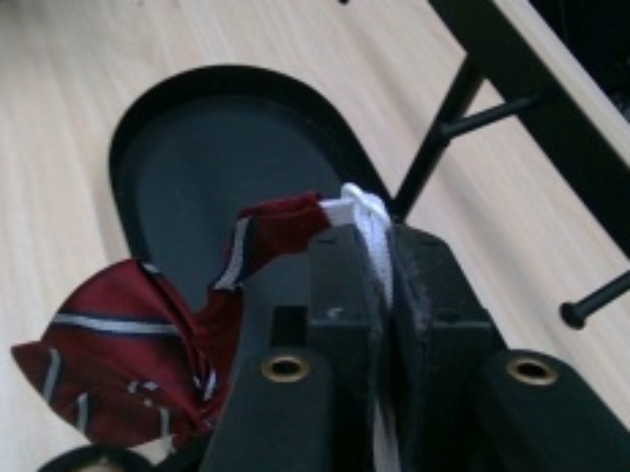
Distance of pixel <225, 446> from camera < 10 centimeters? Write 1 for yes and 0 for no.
1
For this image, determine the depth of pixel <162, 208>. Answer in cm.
36.1 centimeters from the camera.
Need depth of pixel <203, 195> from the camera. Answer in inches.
I'd estimate 14.6 inches.
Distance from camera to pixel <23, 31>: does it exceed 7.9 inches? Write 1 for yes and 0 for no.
1
